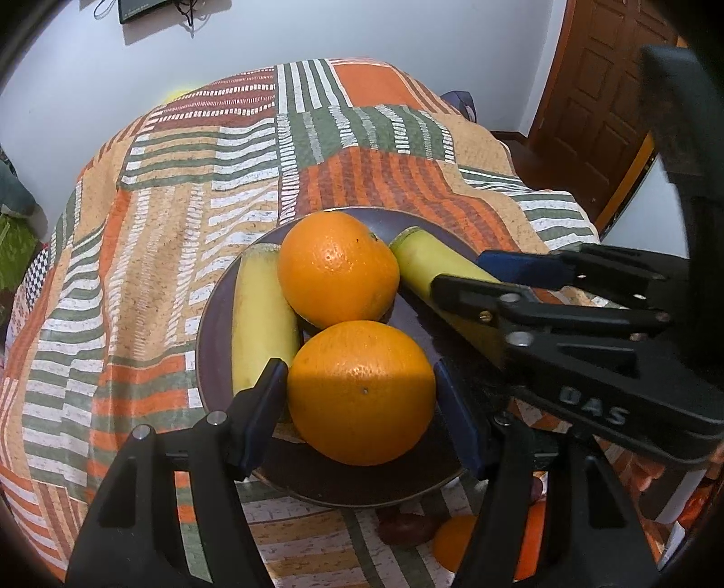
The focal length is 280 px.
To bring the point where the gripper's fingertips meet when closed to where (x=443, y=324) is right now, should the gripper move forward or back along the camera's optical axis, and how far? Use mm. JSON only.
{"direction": "forward", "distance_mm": 33}

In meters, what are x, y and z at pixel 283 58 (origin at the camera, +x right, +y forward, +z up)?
(-0.310, 0.762, 0.904)

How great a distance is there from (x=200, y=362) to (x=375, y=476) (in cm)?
11.6

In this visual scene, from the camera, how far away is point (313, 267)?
0.12 m

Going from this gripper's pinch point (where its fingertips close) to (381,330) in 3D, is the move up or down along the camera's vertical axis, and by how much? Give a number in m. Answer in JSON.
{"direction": "up", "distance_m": 0.019}

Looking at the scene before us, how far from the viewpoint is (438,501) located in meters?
0.11

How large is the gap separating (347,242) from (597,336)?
108 millimetres

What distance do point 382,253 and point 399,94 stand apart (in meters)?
0.37

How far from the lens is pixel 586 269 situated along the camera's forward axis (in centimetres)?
10.7

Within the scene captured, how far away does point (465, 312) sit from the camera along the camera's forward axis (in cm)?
11.4

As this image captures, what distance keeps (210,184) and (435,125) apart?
0.931 feet

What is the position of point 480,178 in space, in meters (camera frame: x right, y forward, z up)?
(0.153, 0.319, 0.147)

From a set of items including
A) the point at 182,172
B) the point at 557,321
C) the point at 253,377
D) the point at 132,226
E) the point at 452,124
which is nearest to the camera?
the point at 557,321

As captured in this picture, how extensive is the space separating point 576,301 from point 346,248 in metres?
0.17

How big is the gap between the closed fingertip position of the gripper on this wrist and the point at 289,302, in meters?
0.05

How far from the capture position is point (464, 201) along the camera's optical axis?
0.23m

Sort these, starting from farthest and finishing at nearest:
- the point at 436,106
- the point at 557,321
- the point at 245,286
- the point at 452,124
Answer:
the point at 436,106, the point at 452,124, the point at 245,286, the point at 557,321

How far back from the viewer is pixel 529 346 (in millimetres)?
64

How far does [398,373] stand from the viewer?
0.10 meters

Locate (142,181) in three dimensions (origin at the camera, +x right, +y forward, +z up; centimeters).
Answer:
(-23.9, 21.3, 12.0)

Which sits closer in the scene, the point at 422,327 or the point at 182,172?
the point at 422,327

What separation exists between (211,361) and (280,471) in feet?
0.24

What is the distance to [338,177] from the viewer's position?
23.8 cm

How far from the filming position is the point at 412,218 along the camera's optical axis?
195mm

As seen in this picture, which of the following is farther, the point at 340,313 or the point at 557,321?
the point at 340,313

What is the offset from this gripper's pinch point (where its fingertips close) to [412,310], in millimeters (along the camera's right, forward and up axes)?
(31, 40, 23)

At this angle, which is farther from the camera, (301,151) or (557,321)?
(301,151)
